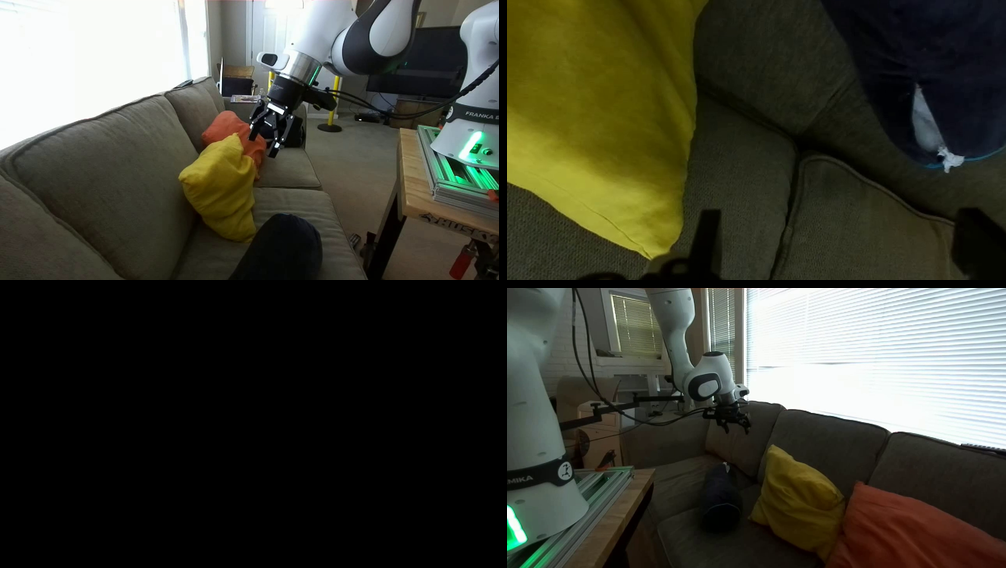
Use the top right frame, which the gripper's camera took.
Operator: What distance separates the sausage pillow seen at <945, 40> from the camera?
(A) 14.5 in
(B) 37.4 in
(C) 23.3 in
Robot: A
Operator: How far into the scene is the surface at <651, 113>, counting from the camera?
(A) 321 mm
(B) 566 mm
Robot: A
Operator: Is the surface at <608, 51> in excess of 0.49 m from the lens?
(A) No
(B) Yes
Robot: A
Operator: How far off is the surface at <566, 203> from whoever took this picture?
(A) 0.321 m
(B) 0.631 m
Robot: A
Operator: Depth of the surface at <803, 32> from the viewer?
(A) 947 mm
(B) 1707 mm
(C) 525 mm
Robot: C
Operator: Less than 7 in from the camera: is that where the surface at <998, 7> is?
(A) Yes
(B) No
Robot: B
